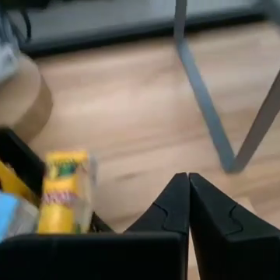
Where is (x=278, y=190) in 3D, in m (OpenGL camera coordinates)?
(0.130, -0.048, -0.223)

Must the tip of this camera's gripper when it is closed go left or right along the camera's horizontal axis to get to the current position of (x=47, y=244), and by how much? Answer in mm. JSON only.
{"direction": "left", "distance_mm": 34}

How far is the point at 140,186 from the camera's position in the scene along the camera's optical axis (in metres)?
0.24

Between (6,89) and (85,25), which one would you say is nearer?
(6,89)

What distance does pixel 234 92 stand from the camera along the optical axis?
29.8cm

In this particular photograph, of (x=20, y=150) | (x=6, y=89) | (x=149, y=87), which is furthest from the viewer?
(x=149, y=87)

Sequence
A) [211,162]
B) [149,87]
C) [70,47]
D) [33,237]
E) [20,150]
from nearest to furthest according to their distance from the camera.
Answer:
[33,237] < [20,150] < [211,162] < [149,87] < [70,47]

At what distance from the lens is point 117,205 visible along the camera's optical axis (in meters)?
0.23

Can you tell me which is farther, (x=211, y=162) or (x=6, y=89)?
(x=6, y=89)

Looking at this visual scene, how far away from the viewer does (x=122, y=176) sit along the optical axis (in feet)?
0.81

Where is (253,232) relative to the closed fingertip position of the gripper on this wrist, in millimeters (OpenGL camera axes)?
(5, -2, 51)

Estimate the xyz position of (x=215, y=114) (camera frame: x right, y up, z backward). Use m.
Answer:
(0.087, 0.030, -0.280)

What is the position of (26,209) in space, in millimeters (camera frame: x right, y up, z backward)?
(-59, -36, -137)

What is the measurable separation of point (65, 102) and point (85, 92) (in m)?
0.03

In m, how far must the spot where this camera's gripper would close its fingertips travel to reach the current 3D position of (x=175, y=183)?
0.02

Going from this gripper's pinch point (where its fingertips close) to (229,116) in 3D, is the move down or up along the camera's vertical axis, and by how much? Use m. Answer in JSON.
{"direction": "up", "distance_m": 0.046}

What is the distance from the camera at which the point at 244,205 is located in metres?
0.22

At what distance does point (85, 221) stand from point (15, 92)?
0.593 ft

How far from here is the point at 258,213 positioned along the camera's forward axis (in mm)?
213

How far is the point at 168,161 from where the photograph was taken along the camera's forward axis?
251 mm

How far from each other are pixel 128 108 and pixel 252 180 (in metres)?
0.16

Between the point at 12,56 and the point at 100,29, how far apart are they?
0.437ft

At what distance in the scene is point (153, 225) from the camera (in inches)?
2.49

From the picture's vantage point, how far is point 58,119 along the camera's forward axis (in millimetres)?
294

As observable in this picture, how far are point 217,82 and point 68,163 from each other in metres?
0.22

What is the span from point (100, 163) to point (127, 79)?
0.12m
